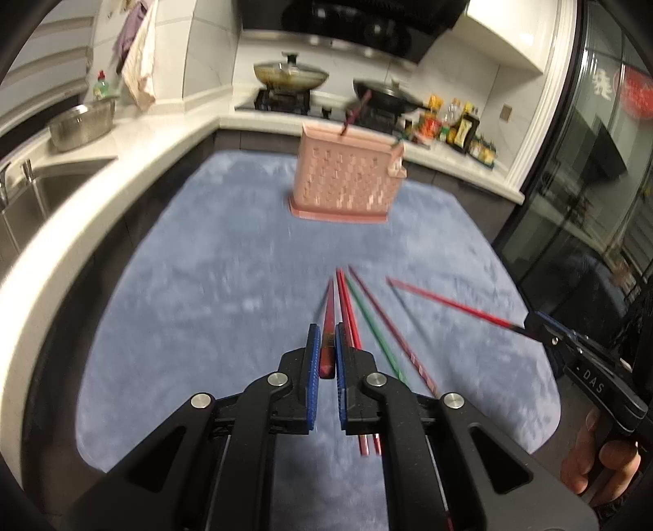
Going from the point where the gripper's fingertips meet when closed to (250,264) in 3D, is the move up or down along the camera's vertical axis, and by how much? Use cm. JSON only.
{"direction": "up", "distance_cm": 3.5}

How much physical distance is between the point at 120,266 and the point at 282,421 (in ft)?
1.431

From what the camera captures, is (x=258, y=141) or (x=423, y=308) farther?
(x=258, y=141)

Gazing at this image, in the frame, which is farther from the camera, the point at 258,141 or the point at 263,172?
the point at 258,141

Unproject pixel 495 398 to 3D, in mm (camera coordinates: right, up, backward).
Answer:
(224, -178, -244)

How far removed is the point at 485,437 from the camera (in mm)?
45

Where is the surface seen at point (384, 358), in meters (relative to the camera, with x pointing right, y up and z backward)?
(0.065, -0.106, -0.268)

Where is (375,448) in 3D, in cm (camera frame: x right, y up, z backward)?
(4.7, -17.7, -19.2)

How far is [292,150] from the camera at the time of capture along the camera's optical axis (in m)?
0.768

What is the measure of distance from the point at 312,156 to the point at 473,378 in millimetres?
385

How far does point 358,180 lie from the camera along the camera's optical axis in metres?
0.386

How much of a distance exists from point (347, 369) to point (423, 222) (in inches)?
19.08

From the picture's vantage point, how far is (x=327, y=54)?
36.74 inches

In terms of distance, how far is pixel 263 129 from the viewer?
2.289ft

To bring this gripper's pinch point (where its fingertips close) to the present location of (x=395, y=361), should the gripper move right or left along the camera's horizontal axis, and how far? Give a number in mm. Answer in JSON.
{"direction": "right", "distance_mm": 79}

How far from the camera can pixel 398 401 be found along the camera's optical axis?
0.211 feet

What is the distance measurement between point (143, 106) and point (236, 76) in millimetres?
637

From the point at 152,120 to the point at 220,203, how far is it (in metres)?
0.531

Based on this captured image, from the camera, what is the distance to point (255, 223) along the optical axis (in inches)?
15.13

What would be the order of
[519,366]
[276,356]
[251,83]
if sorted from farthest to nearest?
[251,83]
[519,366]
[276,356]

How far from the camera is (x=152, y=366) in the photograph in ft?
0.646

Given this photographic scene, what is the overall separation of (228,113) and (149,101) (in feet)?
0.982

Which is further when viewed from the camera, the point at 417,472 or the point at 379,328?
the point at 379,328

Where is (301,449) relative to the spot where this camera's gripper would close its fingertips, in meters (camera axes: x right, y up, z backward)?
(-0.023, -0.132, -0.052)

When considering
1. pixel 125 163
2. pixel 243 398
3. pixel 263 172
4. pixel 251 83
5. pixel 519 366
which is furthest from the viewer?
pixel 251 83

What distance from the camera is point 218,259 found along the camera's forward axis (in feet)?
1.039

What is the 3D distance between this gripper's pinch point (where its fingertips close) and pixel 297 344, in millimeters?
142
